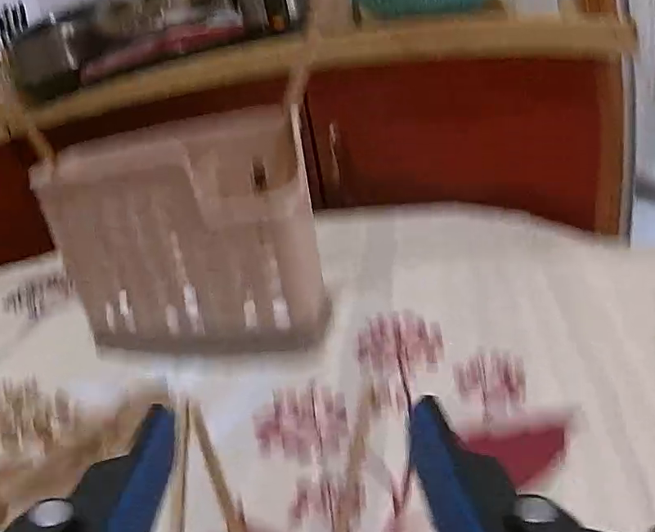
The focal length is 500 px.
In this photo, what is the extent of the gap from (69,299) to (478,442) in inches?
16.00

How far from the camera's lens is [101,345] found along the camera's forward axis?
14.16 inches

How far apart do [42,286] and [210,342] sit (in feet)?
1.00

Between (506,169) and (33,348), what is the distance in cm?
53.5

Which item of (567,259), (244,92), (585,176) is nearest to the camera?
(567,259)

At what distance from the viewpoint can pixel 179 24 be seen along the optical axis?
0.90m

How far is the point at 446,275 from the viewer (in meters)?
0.39

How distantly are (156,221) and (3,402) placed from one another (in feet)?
0.64

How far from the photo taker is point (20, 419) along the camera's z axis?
0.29m

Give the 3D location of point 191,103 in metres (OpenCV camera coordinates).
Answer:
(-0.197, -0.242, 0.695)

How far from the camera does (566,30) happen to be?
1.428 ft

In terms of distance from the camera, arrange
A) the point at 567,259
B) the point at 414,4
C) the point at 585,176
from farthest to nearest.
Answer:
the point at 414,4 → the point at 585,176 → the point at 567,259

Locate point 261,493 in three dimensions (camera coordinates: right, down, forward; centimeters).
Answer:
(-3.1, 11.0, 22.4)

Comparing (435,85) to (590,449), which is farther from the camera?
(435,85)

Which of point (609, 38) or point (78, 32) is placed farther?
point (78, 32)

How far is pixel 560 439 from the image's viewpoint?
0.728 feet

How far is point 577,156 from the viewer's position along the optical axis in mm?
514

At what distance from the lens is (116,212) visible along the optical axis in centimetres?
28.7

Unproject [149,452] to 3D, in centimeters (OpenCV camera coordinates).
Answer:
(-3.6, 3.8, 9.4)

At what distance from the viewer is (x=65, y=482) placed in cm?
23.6

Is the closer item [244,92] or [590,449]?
[590,449]

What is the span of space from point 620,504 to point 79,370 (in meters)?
0.36

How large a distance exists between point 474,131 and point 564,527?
1.784ft
